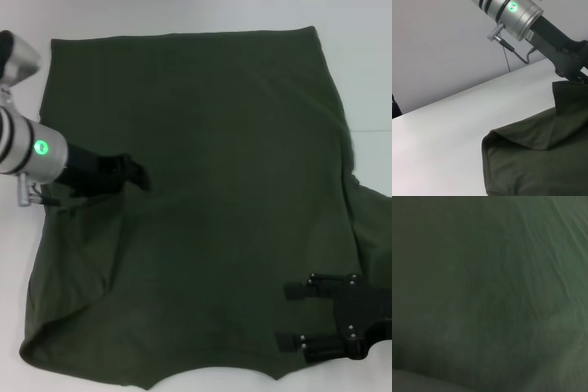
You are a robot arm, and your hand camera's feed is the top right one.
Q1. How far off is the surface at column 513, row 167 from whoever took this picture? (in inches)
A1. Roughly 15.4in

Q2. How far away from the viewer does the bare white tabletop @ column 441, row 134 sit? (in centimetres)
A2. Roughly 57.8cm

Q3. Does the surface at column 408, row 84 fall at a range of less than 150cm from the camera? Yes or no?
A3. Yes

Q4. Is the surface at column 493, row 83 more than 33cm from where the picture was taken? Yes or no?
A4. Yes

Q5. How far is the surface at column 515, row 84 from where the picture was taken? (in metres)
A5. Roughly 0.738m

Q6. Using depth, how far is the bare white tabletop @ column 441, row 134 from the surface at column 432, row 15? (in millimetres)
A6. Roughly 375mm

